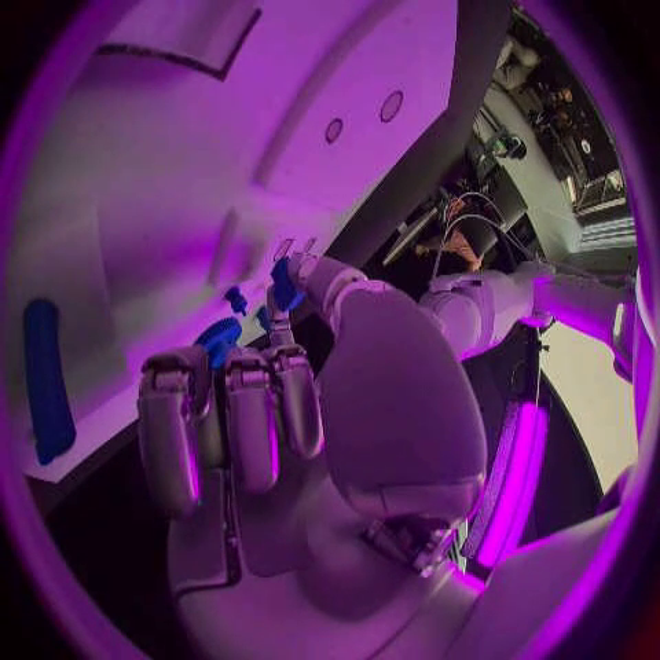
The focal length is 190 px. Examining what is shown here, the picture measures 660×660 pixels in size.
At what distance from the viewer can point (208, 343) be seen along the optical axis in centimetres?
15.1

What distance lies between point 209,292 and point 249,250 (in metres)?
0.04

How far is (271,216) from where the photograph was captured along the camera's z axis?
0.340 feet

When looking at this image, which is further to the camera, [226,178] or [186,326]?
[186,326]

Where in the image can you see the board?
(165,180)

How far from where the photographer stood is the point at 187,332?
0.13 meters

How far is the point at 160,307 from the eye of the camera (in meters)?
0.08

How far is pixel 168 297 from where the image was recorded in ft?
0.28

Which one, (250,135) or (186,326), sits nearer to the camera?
(250,135)

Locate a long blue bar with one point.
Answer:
(44, 378)

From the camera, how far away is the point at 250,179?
76 mm

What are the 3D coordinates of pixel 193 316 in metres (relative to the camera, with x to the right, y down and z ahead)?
(-0.102, -0.008, 0.121)

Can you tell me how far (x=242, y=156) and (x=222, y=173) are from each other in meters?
0.01

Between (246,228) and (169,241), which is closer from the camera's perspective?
(169,241)

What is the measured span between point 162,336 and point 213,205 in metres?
0.09

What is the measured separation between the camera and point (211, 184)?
62 millimetres

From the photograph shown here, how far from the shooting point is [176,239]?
67 millimetres

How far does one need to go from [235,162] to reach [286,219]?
0.06m

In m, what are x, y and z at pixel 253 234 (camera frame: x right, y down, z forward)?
(-0.044, -0.047, 0.102)
